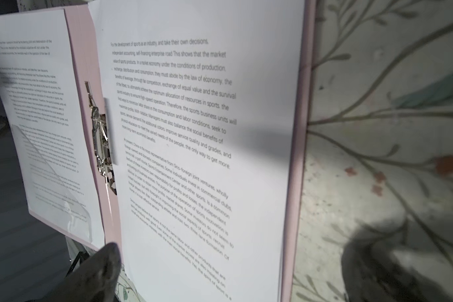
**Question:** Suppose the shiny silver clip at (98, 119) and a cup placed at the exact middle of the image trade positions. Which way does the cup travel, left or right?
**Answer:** left

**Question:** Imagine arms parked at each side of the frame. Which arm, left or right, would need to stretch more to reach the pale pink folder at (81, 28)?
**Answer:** right

